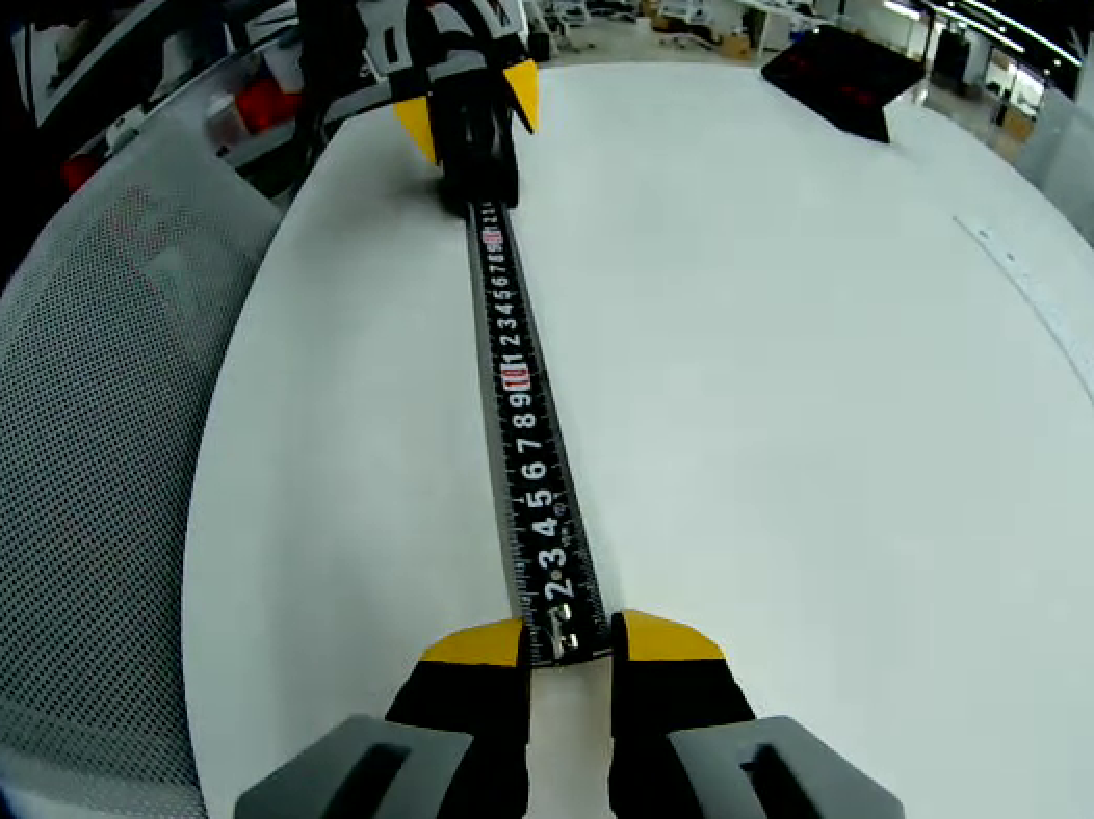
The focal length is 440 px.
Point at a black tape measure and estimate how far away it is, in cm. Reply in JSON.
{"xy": [552, 568], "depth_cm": 12.3}
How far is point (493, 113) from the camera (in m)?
0.21
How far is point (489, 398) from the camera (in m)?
0.16
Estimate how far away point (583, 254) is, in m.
0.22
